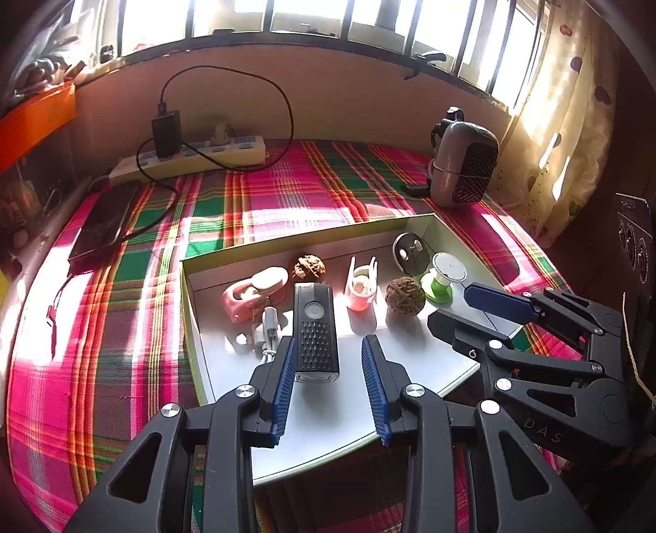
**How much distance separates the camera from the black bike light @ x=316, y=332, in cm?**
15.0 centimetres

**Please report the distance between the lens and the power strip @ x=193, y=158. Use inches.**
11.6 inches

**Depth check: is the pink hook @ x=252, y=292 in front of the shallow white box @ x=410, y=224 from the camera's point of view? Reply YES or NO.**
YES

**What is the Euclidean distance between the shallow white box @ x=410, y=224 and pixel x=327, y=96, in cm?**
33.8 centimetres

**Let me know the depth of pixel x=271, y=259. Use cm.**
19.1 centimetres

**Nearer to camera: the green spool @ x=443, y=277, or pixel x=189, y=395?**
pixel x=189, y=395

